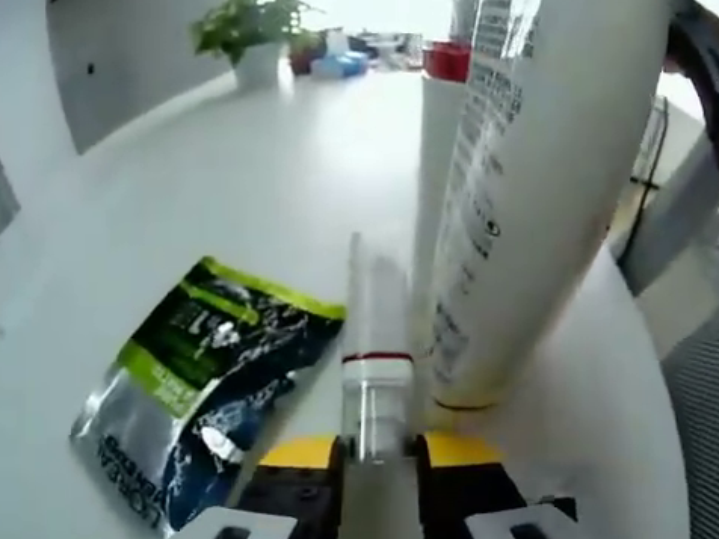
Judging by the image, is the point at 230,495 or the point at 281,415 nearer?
the point at 230,495

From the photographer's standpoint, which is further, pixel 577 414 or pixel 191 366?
pixel 191 366

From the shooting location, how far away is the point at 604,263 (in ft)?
0.61

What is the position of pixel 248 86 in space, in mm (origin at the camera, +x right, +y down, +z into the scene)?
(-305, -509, 744)

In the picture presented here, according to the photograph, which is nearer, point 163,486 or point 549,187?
point 549,187

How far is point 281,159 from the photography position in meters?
0.33

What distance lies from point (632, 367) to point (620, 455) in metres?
0.06

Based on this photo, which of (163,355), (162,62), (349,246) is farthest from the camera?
(162,62)

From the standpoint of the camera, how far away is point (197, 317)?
170 millimetres

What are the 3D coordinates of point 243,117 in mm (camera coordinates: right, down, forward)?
(-206, -277, 504)

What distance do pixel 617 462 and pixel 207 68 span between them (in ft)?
8.12

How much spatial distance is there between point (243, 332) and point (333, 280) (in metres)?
0.06

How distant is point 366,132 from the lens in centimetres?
37.5

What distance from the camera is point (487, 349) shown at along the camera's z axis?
69 mm

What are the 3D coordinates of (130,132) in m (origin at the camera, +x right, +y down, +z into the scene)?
(-0.637, -0.402, 0.668)

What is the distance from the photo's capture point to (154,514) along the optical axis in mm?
88

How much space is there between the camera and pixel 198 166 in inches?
13.78

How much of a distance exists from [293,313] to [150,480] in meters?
0.12

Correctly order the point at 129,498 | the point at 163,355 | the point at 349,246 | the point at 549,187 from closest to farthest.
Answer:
the point at 549,187, the point at 129,498, the point at 163,355, the point at 349,246

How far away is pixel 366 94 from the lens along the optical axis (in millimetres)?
550

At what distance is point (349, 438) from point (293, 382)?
0.04m

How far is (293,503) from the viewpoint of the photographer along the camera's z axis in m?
0.06
